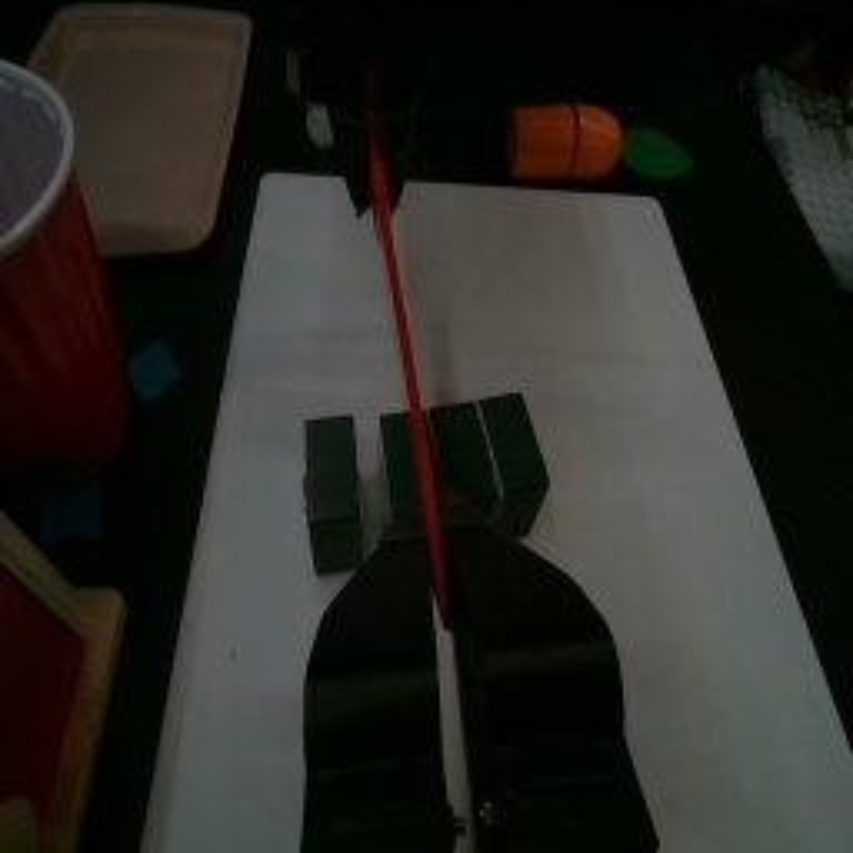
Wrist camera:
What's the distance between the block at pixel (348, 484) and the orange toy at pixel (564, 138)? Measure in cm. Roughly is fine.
Close to 25 cm.
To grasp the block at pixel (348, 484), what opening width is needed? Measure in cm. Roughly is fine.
2 cm, roughly.
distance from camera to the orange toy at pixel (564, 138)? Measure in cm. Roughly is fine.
35 cm, roughly.
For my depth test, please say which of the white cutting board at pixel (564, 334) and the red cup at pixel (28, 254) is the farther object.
Farther: the white cutting board
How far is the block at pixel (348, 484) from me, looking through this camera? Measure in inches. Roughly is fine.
Close to 8 in.
